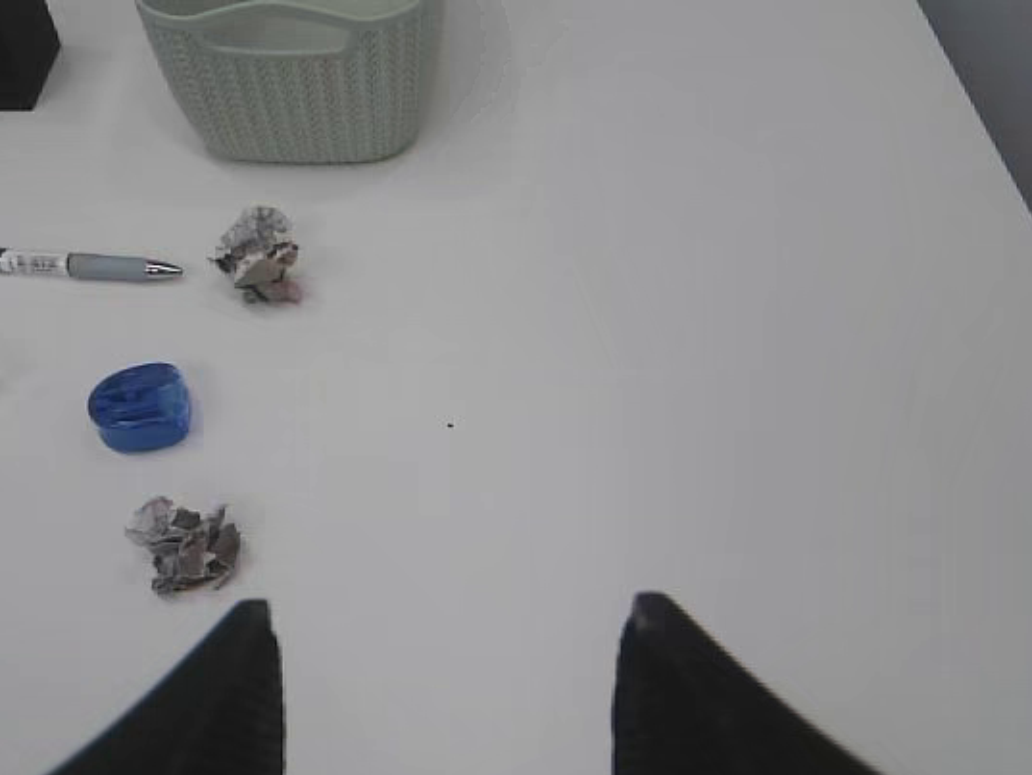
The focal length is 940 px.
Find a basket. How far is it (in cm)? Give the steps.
Position in the image: (281, 81)
Edges: (168, 81), (427, 81)
Size in the image = 427 − 168 = 259 px
Real size ≈ 13.2 cm
Depth = focal length × real size / size in the image = 940 × 13.2 / 259 = 47.9 cm
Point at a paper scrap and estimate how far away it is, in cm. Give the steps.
Position in the image: (195, 549)
Edges: (164, 497), (206, 581)
Size in the image = √((206 − 164)² + (581 − 497)²) = 94 px
Real size ≈ 3.7 cm
Depth = focal length × real size / size in the image = 940 × 3.7 / 94 = 37.0 cm
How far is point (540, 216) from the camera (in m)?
0.505
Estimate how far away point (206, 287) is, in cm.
47.5
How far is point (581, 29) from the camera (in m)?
0.612
